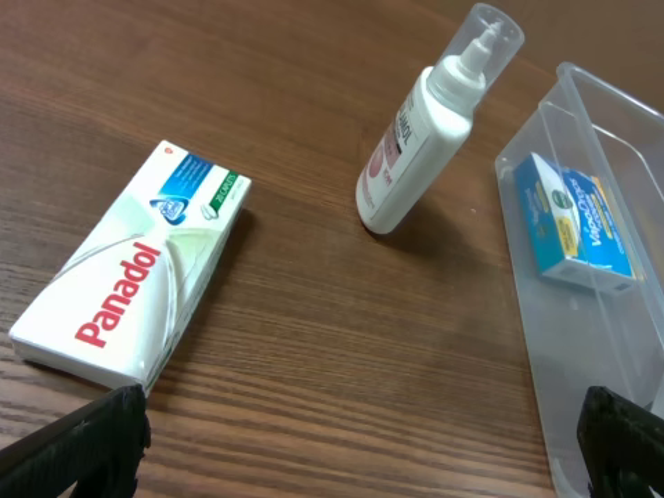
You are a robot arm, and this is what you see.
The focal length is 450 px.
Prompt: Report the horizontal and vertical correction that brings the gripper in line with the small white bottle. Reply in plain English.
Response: Shift it 3 cm right and 2 cm up.

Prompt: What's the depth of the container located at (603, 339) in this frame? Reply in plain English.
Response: Its depth is about 25 cm.

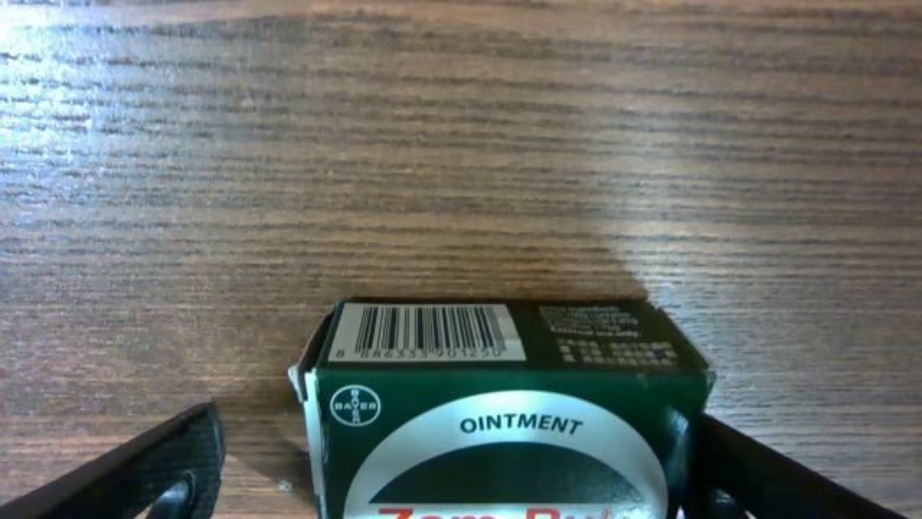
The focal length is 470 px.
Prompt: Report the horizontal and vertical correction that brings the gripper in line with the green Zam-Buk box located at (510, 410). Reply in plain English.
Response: Shift it 1 cm right and 2 cm up.

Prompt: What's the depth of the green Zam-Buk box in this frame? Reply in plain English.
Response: Its depth is about 7 cm.

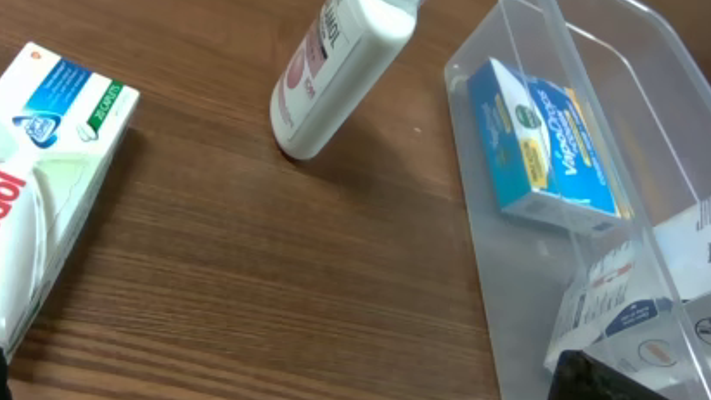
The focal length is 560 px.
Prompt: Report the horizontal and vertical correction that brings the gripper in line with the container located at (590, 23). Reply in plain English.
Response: Shift it 21 cm right and 0 cm up.

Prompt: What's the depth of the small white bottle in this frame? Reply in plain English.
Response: Its depth is about 23 cm.

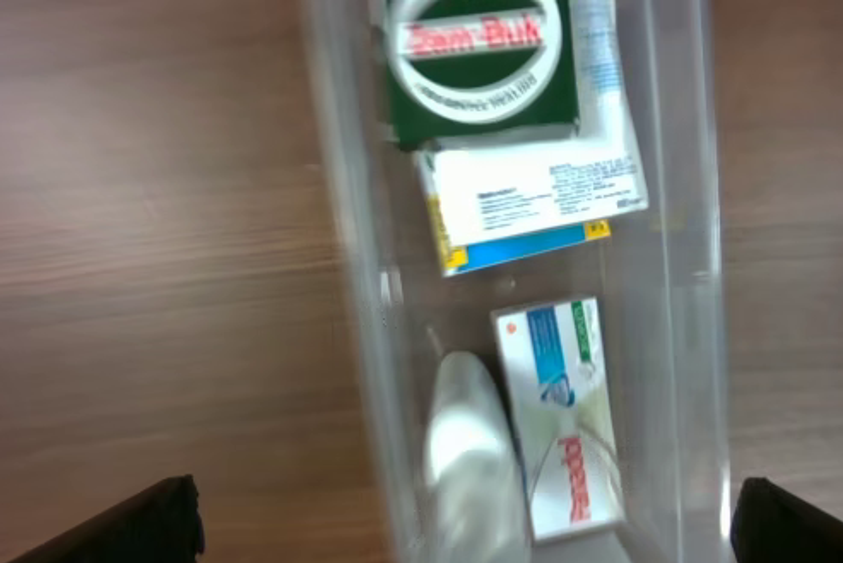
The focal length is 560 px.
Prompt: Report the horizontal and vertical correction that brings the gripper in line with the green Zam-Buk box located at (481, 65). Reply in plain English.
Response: Shift it 0 cm right and 6 cm up.

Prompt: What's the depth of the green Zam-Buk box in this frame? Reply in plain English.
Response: Its depth is about 18 cm.

